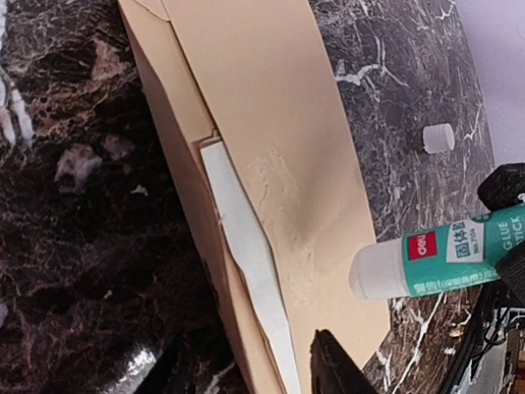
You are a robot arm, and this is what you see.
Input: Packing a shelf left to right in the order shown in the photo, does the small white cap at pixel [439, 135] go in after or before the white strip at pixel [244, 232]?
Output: After.
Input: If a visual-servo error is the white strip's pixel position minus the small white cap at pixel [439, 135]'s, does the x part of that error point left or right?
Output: Left.
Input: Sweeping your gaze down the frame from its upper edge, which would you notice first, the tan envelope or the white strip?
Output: The tan envelope.
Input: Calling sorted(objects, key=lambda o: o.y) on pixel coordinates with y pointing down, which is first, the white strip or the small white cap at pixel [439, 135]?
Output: The small white cap.
